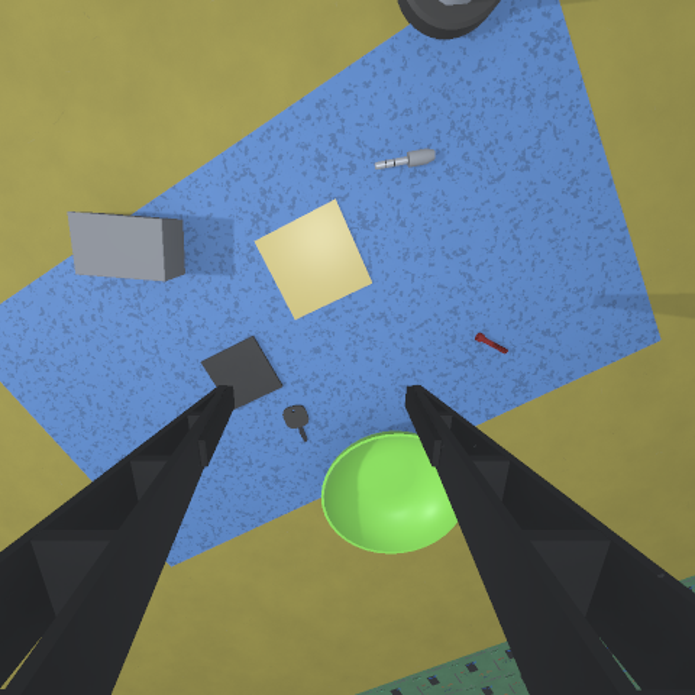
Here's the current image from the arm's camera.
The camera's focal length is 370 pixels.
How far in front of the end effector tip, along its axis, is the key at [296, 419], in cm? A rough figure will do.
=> Still 25cm.
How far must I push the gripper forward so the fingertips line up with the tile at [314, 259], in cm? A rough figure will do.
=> I'd say 25cm.
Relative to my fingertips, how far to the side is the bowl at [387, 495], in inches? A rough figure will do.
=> That's 3in right.
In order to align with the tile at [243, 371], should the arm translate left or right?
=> For the tile at [243, 371], it's left.
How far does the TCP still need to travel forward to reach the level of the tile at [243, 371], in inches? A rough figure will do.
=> The tile at [243, 371]: 10in.
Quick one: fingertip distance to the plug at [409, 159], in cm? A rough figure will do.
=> About 28cm from the plug at [409, 159].
